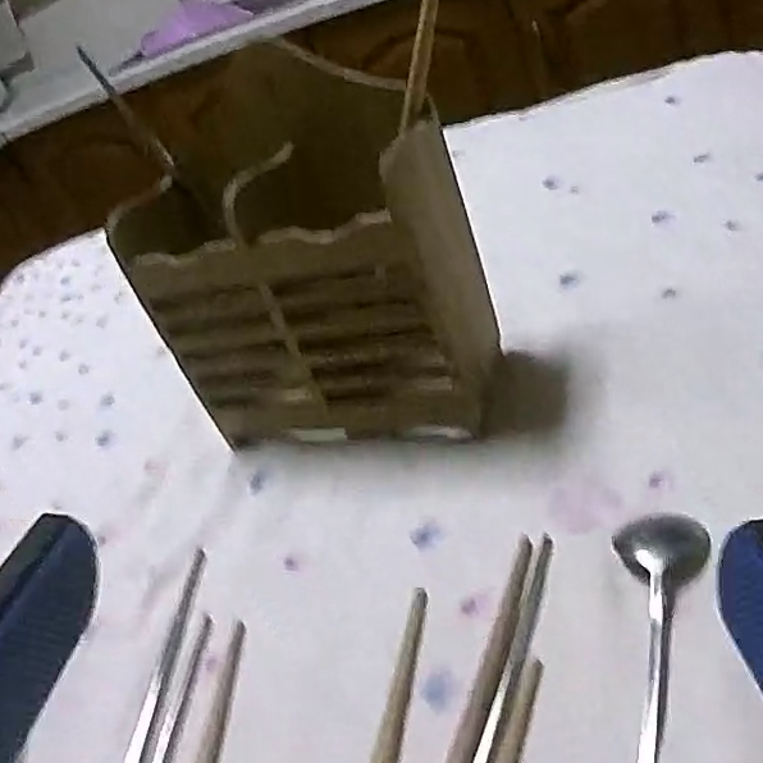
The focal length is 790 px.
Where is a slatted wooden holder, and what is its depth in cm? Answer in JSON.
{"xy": [332, 306], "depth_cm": 33.1}
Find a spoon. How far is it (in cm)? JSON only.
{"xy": [666, 549], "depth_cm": 26.3}
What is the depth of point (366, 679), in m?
0.260
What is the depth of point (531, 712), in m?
0.230
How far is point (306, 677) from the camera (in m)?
0.268
